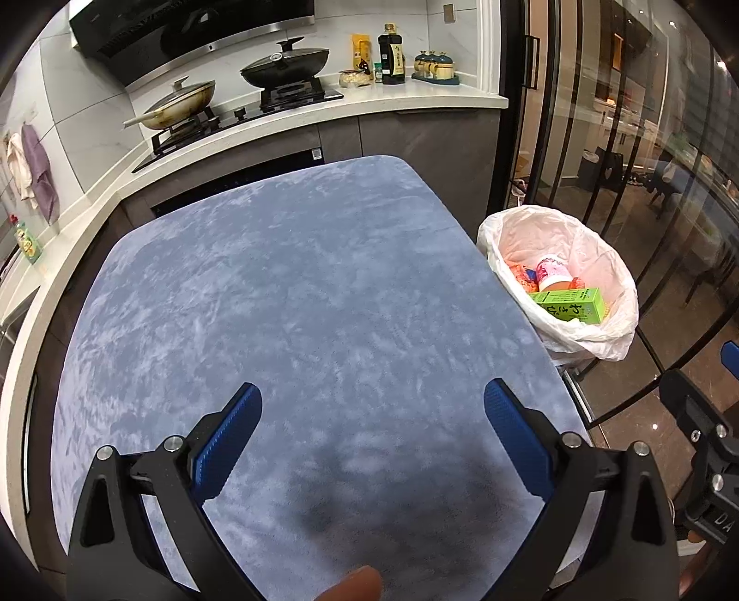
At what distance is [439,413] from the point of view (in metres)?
0.22

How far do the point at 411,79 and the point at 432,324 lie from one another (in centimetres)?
122.0

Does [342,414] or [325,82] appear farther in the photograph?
[325,82]

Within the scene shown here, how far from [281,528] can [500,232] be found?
0.43m

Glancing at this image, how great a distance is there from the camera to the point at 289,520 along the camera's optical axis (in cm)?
16.4

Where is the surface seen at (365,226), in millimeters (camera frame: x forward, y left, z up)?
(375, 7, 99)

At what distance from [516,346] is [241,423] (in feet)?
0.81

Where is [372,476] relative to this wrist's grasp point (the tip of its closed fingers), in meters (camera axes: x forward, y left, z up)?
(0.056, -0.002, -0.099)

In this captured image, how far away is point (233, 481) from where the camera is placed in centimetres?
18.2

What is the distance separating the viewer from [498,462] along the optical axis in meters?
0.18

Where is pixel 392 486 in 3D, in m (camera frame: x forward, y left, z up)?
(0.181, -0.016, -0.140)

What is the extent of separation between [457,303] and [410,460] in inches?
6.36

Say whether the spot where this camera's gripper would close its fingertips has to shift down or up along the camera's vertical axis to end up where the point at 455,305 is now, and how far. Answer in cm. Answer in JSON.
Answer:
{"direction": "up", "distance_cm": 2.9}

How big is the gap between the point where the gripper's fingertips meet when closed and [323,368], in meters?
0.13

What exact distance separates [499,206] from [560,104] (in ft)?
1.85

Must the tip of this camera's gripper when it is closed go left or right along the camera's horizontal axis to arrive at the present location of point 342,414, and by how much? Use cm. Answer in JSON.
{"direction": "left", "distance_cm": 2.3}

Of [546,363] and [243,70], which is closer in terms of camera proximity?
[546,363]

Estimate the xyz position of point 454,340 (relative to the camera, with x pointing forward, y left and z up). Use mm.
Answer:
(258, -79, -38)

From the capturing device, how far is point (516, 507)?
0.16m

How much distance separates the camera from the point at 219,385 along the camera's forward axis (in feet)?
0.79

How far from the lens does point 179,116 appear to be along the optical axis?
0.66 m

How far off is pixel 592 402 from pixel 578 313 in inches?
33.41

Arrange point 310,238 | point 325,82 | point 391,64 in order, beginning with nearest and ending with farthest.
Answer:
point 310,238 < point 391,64 < point 325,82

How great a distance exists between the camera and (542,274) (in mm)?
395

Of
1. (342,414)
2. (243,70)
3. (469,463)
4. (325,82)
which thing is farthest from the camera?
(325,82)

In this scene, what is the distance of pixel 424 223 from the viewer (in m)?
0.37

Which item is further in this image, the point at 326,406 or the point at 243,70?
the point at 243,70
